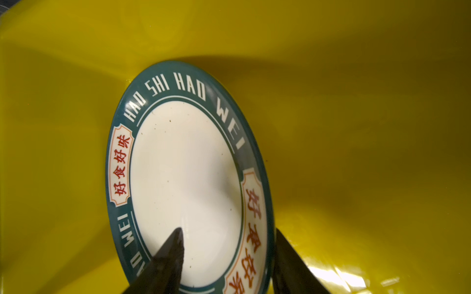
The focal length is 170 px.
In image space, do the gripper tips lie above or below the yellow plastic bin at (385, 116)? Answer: Below.
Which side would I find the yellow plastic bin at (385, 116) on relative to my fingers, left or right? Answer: Right.
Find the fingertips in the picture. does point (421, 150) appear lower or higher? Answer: Higher.
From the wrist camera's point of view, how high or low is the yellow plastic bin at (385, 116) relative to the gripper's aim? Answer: Up by 58 mm.
